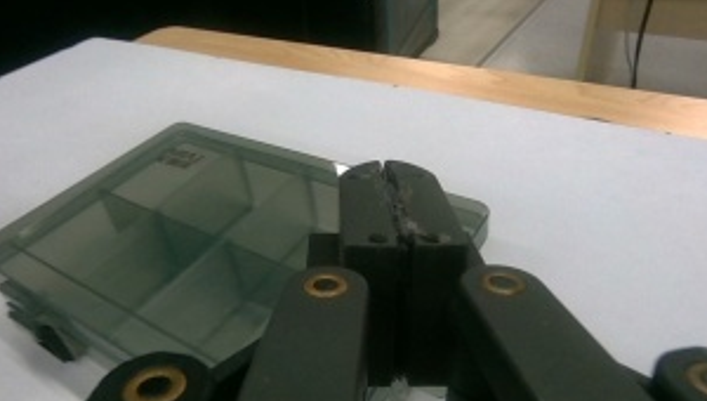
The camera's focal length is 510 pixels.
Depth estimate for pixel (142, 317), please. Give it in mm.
193 millimeters
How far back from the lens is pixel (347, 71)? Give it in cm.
51.4 centimeters
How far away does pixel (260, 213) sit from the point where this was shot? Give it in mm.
245 millimeters
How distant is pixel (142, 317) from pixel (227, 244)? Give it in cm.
4.9 centimeters
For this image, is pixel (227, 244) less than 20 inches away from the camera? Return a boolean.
True
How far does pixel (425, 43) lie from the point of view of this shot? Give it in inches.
83.0 inches
